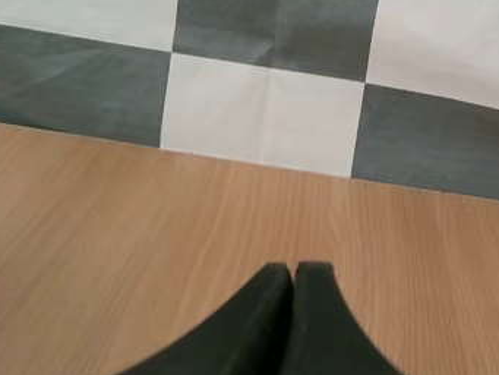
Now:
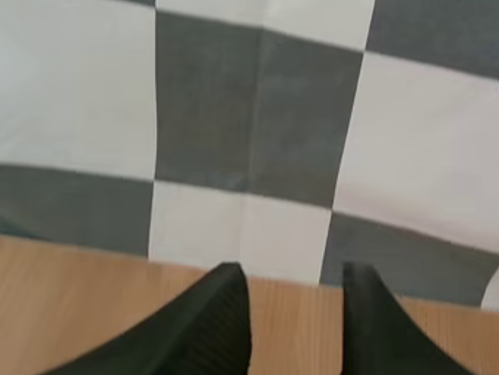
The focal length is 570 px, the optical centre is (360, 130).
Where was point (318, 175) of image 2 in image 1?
[350, 37]
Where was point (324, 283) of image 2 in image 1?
[356, 177]
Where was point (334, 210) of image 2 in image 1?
[367, 82]
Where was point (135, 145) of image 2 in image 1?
[153, 8]
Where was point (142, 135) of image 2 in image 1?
out of view
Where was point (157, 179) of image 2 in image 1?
[175, 51]
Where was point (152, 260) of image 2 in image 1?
[163, 150]
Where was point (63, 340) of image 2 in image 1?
[60, 203]
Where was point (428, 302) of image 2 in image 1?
[474, 199]
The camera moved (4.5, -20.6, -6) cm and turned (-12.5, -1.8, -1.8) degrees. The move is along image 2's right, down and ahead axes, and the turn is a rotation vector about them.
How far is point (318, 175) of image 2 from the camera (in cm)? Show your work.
Same point in image 1: (350, 37)
Lens distortion: small
Without the rotation = (350, 37) rotated by (12.5, 1.8, 1.8) degrees = (373, -98)
Shift in y = -98 - 175 = -273 px
Pixels from centre = -98 - 130 = -228 px
Depth = (focal length * move down - pixels from centre * move ahead) / shift = (570 * (-20.6) - (-228) * (-6)) / (-273) = (-11742 - 1368) / (-273) = -13110 / (-273) = 48.0 cm
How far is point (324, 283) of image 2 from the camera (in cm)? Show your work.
Same point in image 1: (356, 177)
Lens distortion: small
Without the rotation = (356, 177) rotated by (12.5, 1.8, 1.8) degrees = (374, 52)
Shift in y = 52 - 283 = -231 px
Pixels from centre = 52 - 130 = -78 px
Depth = (focal length * move down - pixels from centre * move ahead) / shift = (570 * (-20.6) - (-78) * (-6)) / (-231) = (-11742 - 468) / (-231) = -12210 / (-231) = 52.9 cm
